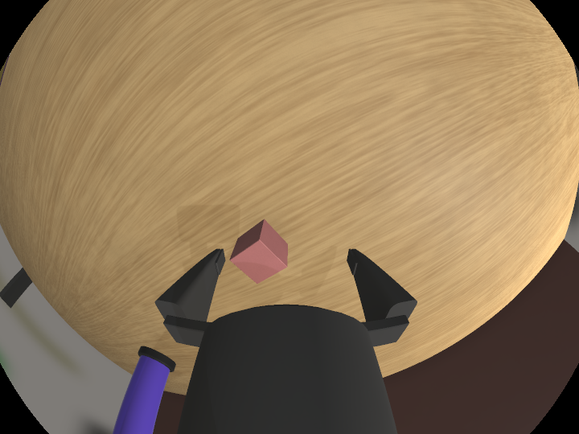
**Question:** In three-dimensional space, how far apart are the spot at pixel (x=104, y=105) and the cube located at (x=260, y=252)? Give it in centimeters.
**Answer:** 18.3 centimetres.

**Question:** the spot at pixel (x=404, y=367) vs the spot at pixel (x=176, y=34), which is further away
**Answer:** The spot at pixel (x=404, y=367).

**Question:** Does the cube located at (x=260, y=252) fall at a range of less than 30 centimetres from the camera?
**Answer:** Yep.

